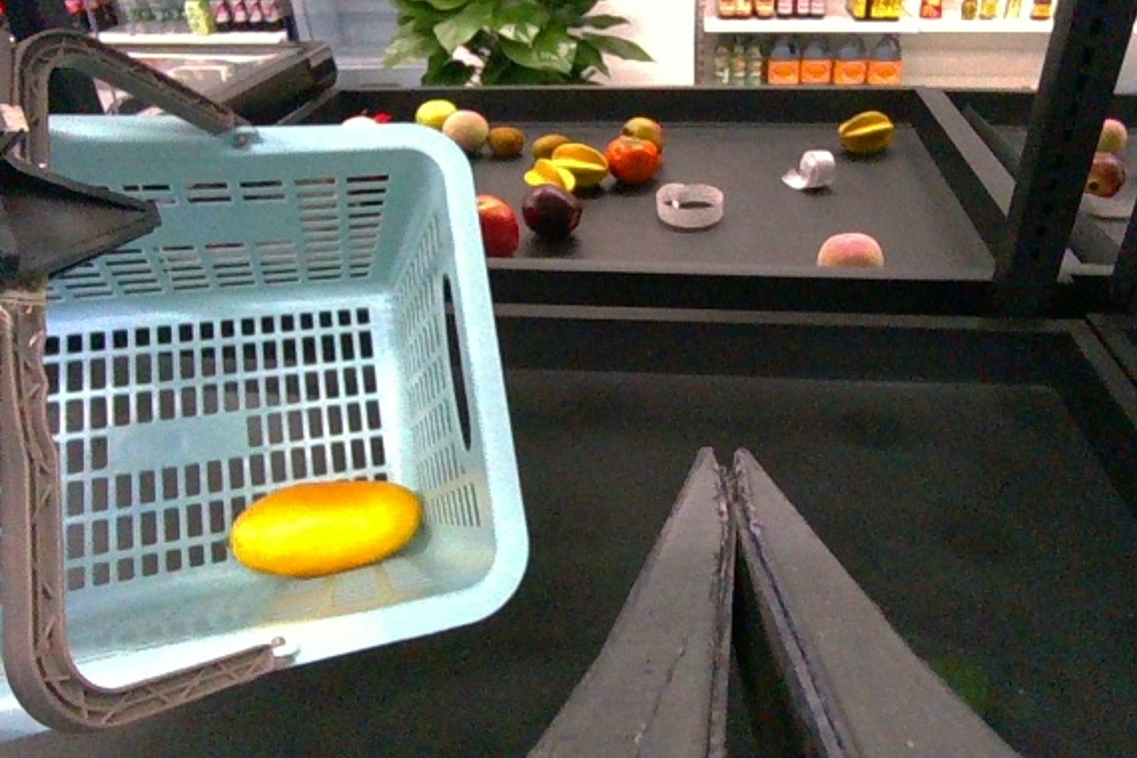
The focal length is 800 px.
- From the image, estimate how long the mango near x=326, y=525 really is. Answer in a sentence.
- The true length of the mango near x=326, y=525, not its pixel size, is 12.5 cm.
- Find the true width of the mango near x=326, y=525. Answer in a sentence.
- The estimated width of the mango near x=326, y=525 is 6.2 cm.
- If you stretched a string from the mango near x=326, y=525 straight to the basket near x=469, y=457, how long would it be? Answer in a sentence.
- The actual distance between the mango near x=326, y=525 and the basket near x=469, y=457 is close to 13.8 cm.
